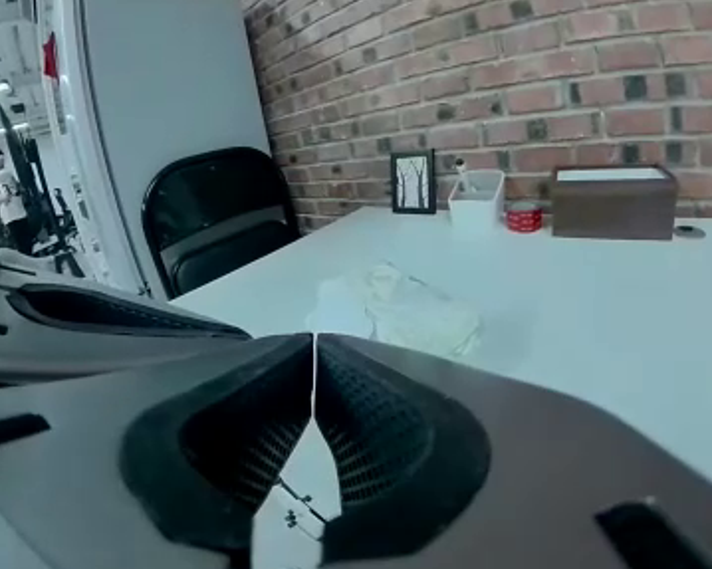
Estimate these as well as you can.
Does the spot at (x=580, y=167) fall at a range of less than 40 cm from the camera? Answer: No
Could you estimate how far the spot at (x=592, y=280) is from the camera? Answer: It's about 34.6 cm away.
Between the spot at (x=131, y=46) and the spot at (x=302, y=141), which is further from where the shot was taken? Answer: The more distant is the spot at (x=302, y=141).
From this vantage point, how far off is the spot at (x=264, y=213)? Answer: Somewhere near 83.2 cm.
